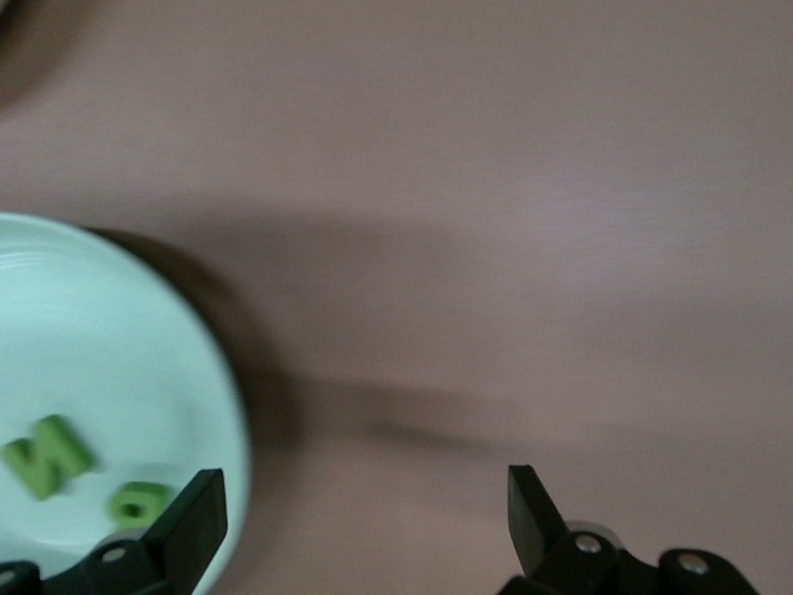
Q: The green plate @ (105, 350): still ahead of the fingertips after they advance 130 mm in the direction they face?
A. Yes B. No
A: B. No
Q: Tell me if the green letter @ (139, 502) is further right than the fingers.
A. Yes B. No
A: B. No
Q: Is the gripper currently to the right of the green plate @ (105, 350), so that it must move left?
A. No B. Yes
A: B. Yes
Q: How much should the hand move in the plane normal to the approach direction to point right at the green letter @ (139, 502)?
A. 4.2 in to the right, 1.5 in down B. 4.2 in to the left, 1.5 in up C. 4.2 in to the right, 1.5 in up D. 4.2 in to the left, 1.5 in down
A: D. 4.2 in to the left, 1.5 in down
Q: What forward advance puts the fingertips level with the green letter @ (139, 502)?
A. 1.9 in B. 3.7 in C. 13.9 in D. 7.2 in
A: A. 1.9 in
